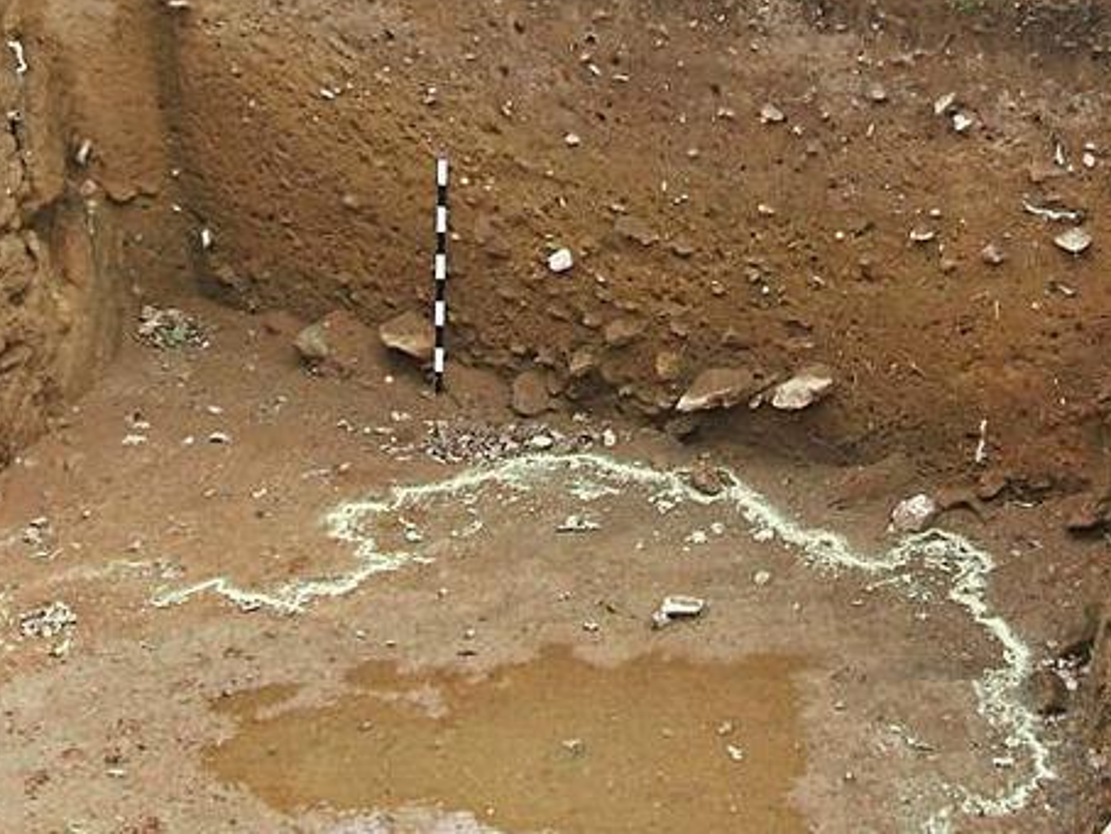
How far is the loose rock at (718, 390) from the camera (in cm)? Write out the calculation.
Edge pixels: (677, 399), (762, 385)
Physical span: about 36.8 cm
Apparent span = sqrt((762 - 677)^2 + (399 - 385)^2) = 86 px
Focal length: about 1940 px
Distance = focal length * physical span / apparent span = 1940 * 36.8 / 86 = 830.1 cm
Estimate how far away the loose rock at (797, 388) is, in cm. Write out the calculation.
Edge pixels: (771, 407), (831, 373)
Physical span: about 29.3 cm
Apparent span = sqrt((831 - 771)^2 + (407 - 373)^2) = 69 px
Distance = focal length * physical span / apparent span = 1940 * 29.3 / 69 = 823.8 cm
